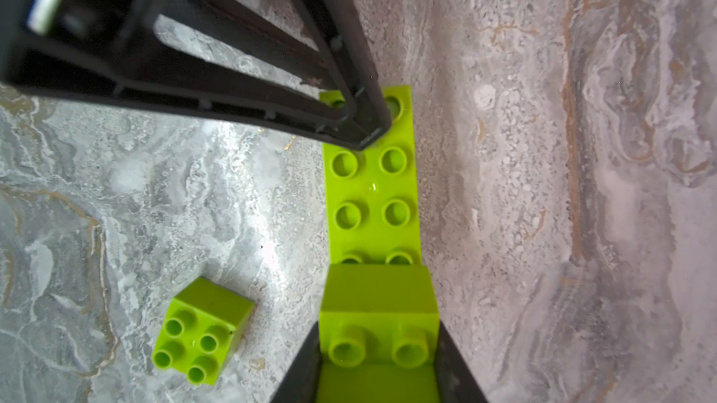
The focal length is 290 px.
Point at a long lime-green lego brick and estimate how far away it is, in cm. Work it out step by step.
Location: (372, 191)
Edges: (325, 180), (415, 175)
Size in pixels = sqrt((415 - 325)^2 + (180 - 175)^2) = 90 px
True size ≈ 3.1 cm
Depth = focal length * true size / size in pixels = 290 * 3.1 / 90 = 10.0 cm
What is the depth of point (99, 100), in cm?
5.8
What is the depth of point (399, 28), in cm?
12.7
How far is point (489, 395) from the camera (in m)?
0.152
